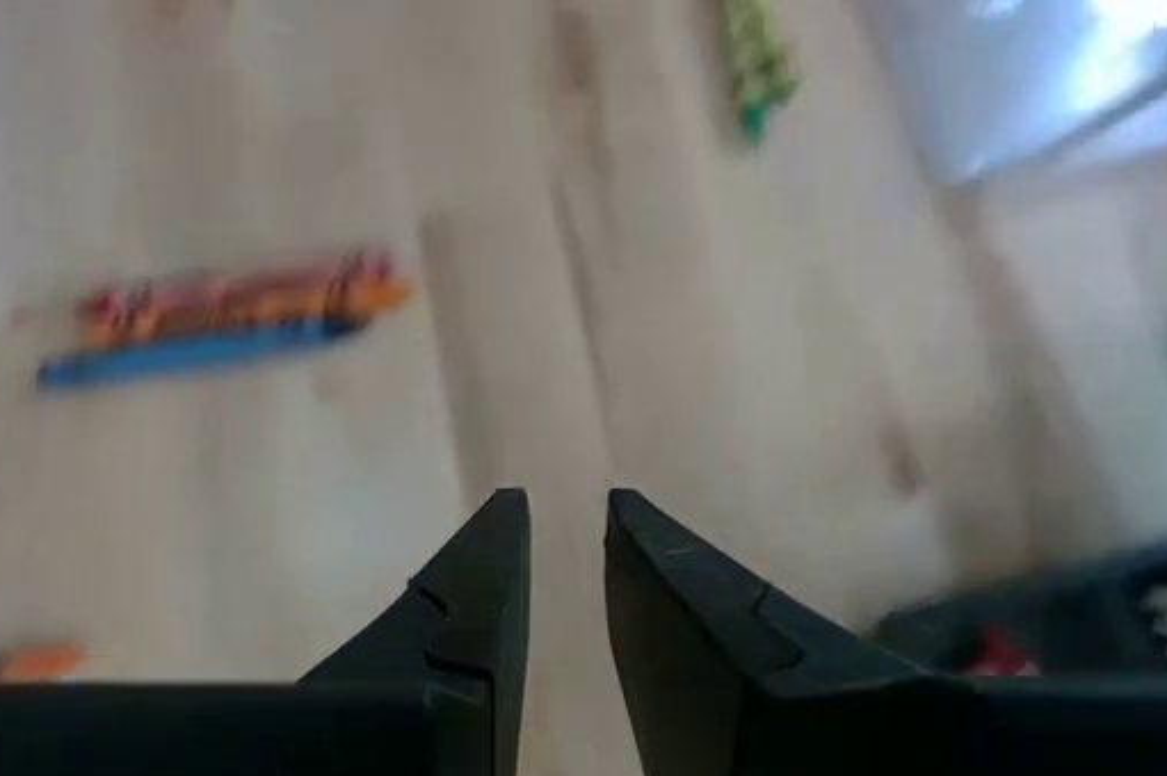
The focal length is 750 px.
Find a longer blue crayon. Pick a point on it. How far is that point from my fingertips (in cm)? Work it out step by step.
Where the fingertips would meet: pixel (580, 532), depth ≈ 10.9 cm
Longer blue crayon: pixel (74, 373), depth ≈ 20.6 cm
Ahead = object depth - fingertip depth = 20.6 - 10.9 = 9.7 cm
Right of the fingertips ≈ -13.2 cm
Down from the fingertips ≈ -2.7 cm
Total distance = √(ahead² + right² + down²) = √(9.7² + (-13.2)² + (-2.7)²) = 16.6 cm
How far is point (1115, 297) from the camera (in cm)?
22.8
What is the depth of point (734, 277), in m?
0.225
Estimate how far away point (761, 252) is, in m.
0.227
